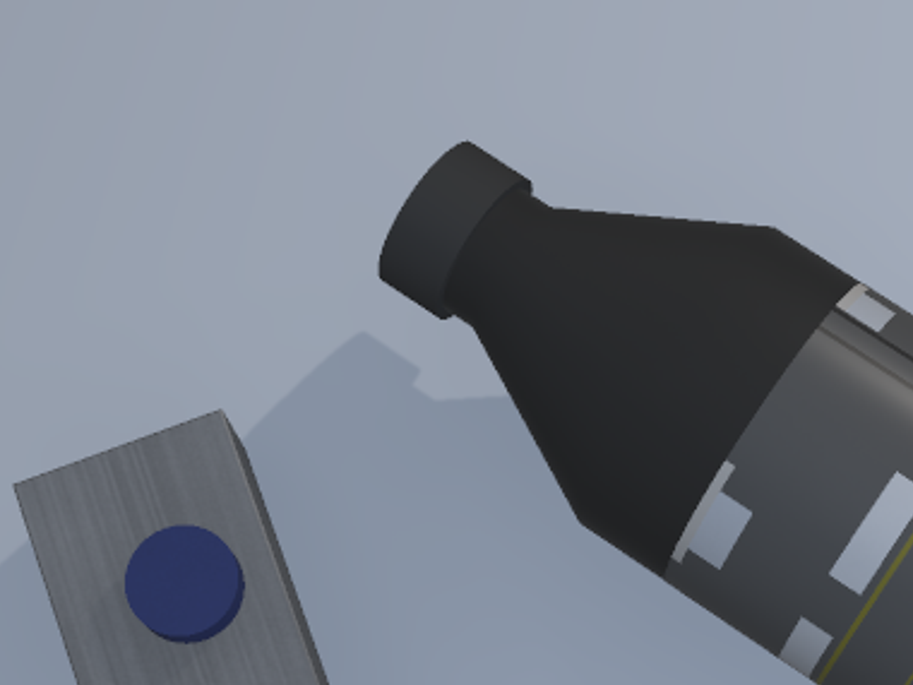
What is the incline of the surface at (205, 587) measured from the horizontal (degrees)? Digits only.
0
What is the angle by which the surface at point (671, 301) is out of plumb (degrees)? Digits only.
63
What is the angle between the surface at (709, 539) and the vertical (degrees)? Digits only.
35
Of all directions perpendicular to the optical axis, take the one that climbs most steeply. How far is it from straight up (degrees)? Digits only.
71
